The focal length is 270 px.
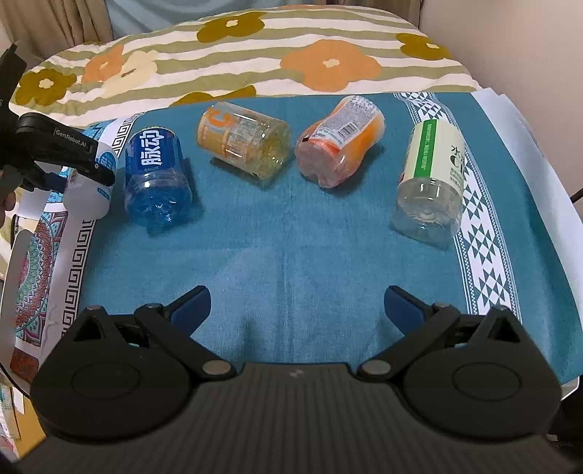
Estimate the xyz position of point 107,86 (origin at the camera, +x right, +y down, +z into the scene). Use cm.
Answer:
(-68.6, -50.2, 72.1)

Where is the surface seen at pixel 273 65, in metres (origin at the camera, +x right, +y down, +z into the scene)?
(-0.063, -0.450, 0.678)

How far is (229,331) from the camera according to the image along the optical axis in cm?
20.5

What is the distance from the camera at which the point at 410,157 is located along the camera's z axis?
0.733ft

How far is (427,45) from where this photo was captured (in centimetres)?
71.9

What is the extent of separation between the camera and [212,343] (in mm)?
200

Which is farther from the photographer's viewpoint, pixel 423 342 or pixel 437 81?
pixel 437 81

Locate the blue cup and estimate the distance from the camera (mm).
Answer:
(157, 182), 203 mm

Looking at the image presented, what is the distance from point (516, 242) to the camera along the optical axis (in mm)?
224

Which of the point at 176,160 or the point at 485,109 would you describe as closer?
the point at 176,160

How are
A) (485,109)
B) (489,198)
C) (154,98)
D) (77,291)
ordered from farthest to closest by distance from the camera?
1. (154,98)
2. (485,109)
3. (489,198)
4. (77,291)

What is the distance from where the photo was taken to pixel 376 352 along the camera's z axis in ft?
0.629

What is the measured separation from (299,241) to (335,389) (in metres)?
0.190

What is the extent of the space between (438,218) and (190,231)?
227 millimetres

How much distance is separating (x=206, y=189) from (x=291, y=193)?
8.8cm

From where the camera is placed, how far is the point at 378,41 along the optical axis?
29.14 inches

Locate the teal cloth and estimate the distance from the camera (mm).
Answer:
(291, 237), 241 mm

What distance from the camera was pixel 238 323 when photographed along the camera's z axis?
208 mm

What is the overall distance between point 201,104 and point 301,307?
302 millimetres
